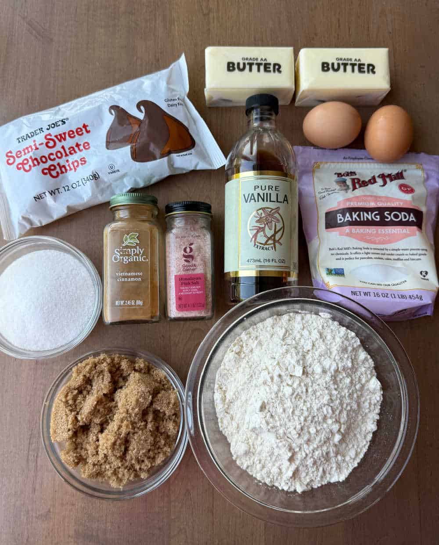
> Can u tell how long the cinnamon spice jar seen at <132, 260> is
11.2 centimeters
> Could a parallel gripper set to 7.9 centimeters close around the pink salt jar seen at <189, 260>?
Yep
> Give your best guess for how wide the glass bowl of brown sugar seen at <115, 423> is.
12.5 centimeters
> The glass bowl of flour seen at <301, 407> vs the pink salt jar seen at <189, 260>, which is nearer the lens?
The glass bowl of flour
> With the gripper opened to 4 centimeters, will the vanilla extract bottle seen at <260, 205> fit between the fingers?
Nope
